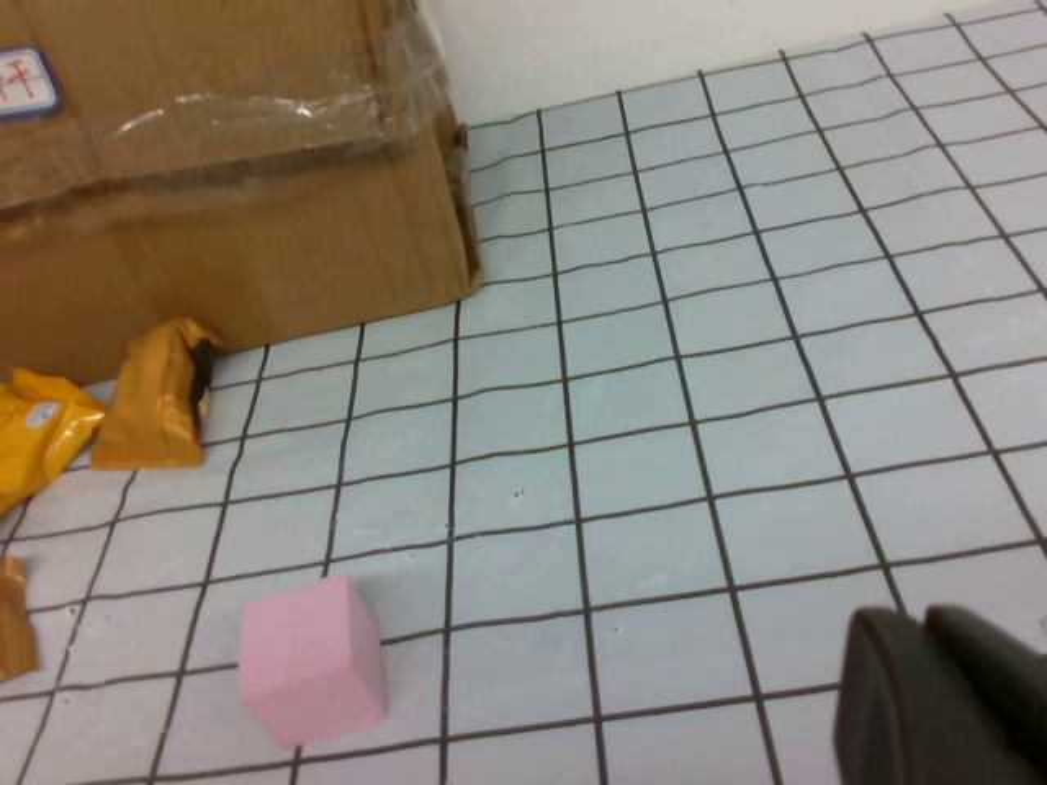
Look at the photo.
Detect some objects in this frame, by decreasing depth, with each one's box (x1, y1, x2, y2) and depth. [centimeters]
- orange snack packet: [0, 368, 105, 515]; 44.1 cm
- orange snack packet: [92, 319, 219, 469]; 43.3 cm
- brown cardboard box: [0, 0, 479, 384]; 42.1 cm
- pink cube: [239, 576, 384, 747]; 32.0 cm

